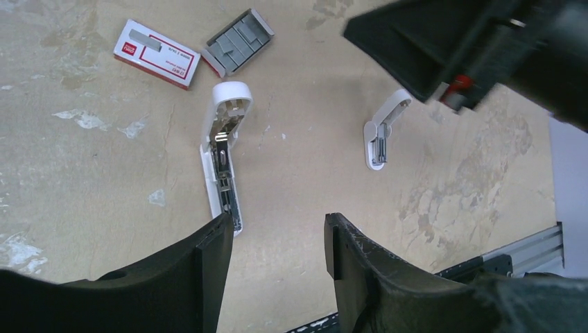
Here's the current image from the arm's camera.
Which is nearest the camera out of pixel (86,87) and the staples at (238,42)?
pixel (86,87)
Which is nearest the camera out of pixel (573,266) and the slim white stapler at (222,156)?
the slim white stapler at (222,156)
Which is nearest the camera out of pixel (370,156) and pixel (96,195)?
pixel (96,195)
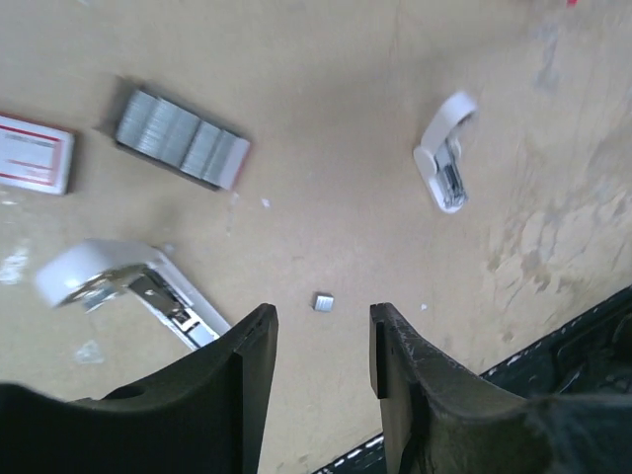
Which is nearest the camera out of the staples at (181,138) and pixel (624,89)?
the staples at (181,138)
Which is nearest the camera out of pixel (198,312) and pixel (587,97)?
pixel (198,312)
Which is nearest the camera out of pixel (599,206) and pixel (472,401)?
pixel (472,401)
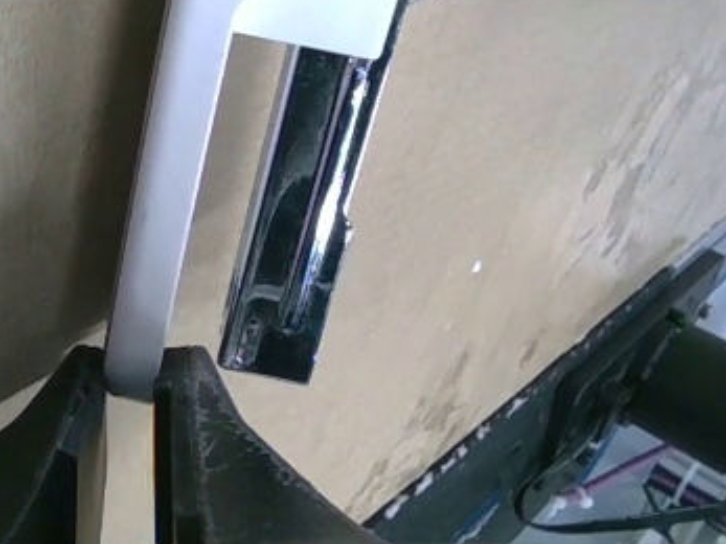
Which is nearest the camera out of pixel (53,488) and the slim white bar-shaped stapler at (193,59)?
pixel (53,488)
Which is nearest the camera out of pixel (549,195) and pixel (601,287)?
pixel (549,195)
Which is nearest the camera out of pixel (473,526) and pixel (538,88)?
pixel (538,88)
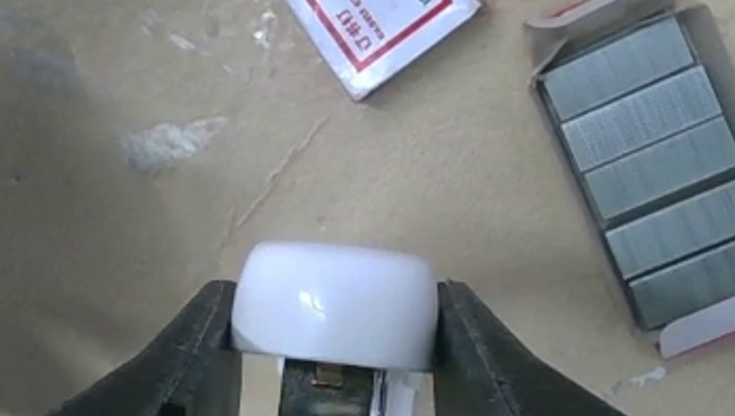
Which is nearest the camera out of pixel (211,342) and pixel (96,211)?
pixel (211,342)
